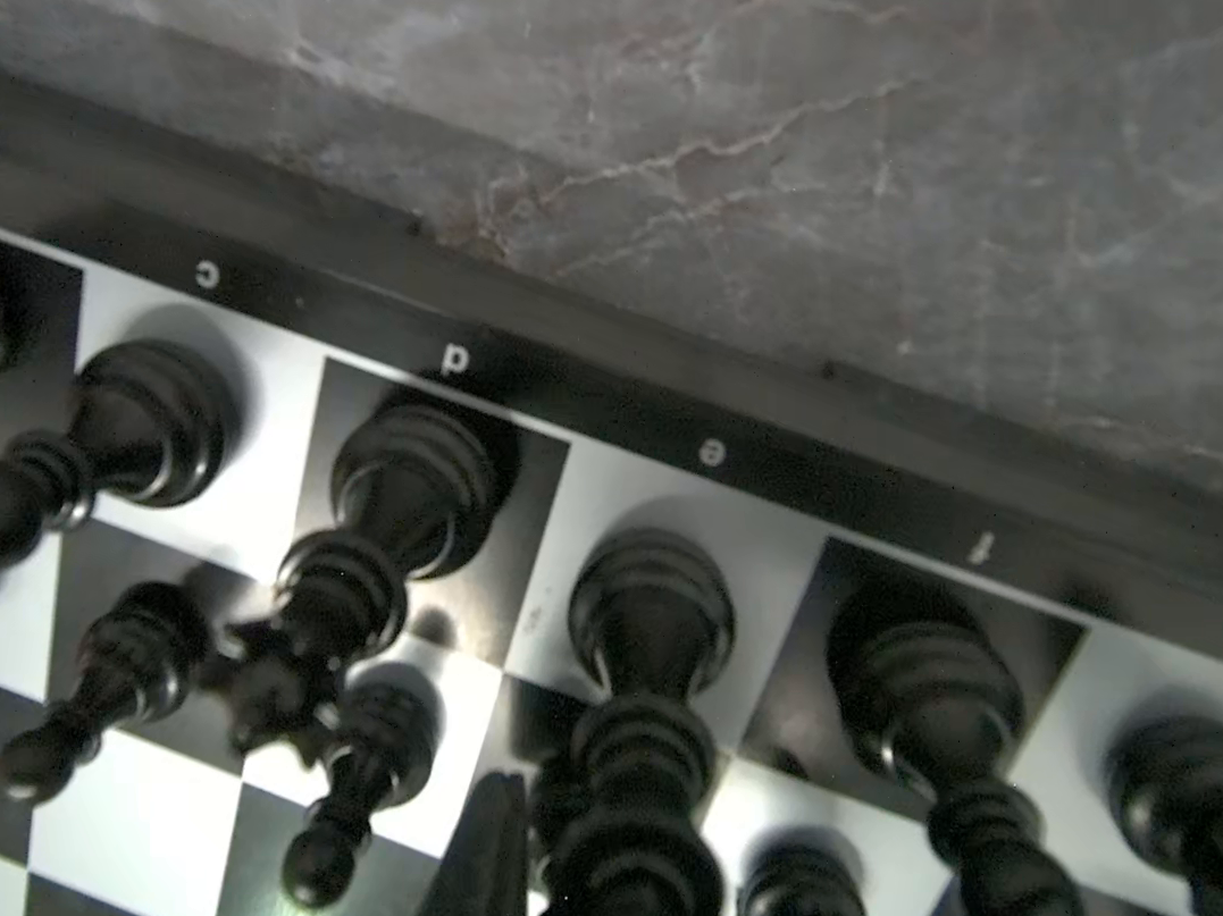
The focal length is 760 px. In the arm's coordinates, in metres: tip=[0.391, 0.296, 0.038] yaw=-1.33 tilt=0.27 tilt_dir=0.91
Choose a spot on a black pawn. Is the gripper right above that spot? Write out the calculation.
Black pawn: at (377, 759)
Spot straight below the gripper: (564, 762)
Gap right in the picture ≈ -0.023 m
Gap up in the picture ≈ 0.005 m
Picture right, in the arm's axes = (cos(yaw), sin(yaw)) = (cos(-1.33), sin(-1.33)) = (0.238, -0.971)
Picture up, in the arm's axes = (-sin(yaw), cos(yaw)) = (0.971, 0.238)
Move = gap right * picture right + gap up * picture up = -0.023 * (0.238, -0.971) + 0.005 * (0.971, 0.238) = (-0.001, 0.024) m
New position = tip + move = (0.391, 0.296) + (-0.001, 0.024) = (0.390, 0.320) m
Distance to move = sqrt((-0.001)^2 + 0.024^2) = 0.024 m
Lined up (within 0.02 m)? 0.024 >= 0.02, so no
